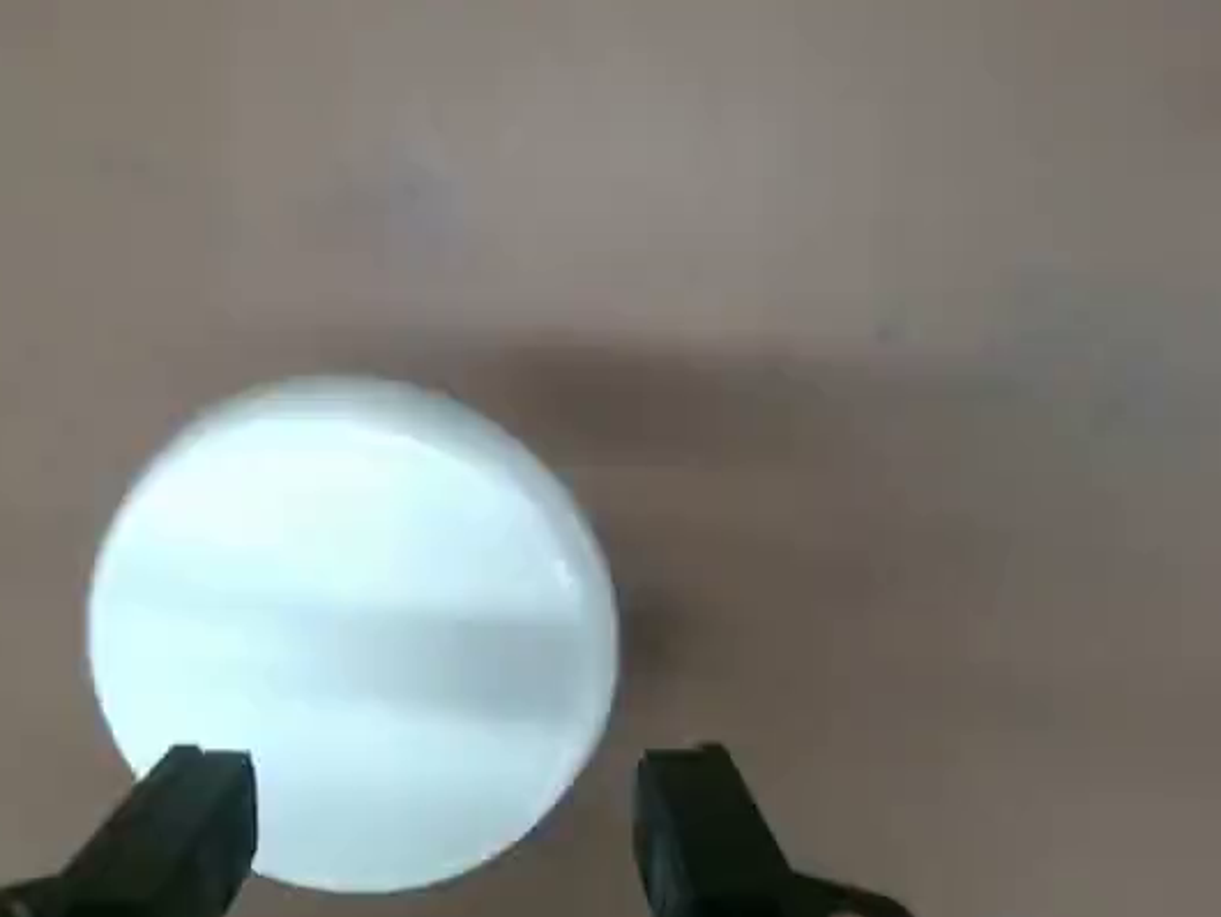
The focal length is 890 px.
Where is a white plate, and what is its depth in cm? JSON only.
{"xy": [349, 588], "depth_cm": 27.1}
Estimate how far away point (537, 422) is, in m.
0.288
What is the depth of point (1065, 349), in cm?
26.6
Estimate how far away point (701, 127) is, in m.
0.262
